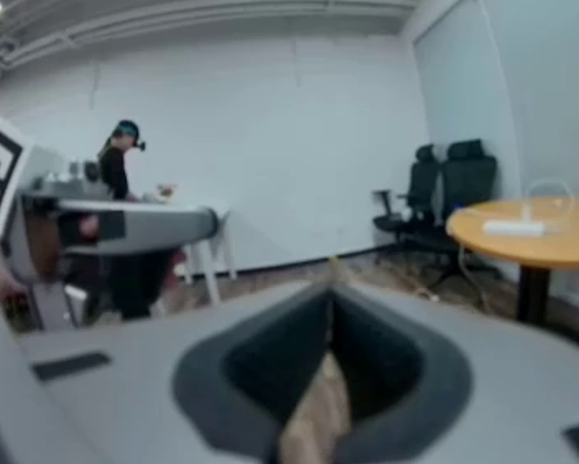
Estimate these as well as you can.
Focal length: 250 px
Determine the additional camera distance of the point at column 303, row 272 over the point at column 540, row 310.
1: 1.72 meters
2: 0.86 meters

1

What depth would a depth sensor at the camera report for the point at column 538, row 171?
1: 0.50 meters
2: 0.34 meters
3: 0.73 meters
4: 1.08 meters

4

What's the distance to the point at column 150, row 17 from the camera position?
1: 7.06 meters
2: 3.44 meters
3: 1.67 meters

3

Out of the point at column 421, row 199 and the point at column 298, row 198, which is closer in?
1: the point at column 421, row 199
2: the point at column 298, row 198

1

Tell me how far into the scene the point at column 326, row 173 sits, measured from the camera.
1: 2.47 meters
2: 3.51 meters
3: 4.97 meters
4: 1.74 meters

1

How long would a straight line from the point at column 298, row 198 to the point at column 421, row 199 be?
1: 2.15 meters
2: 1.24 meters

2

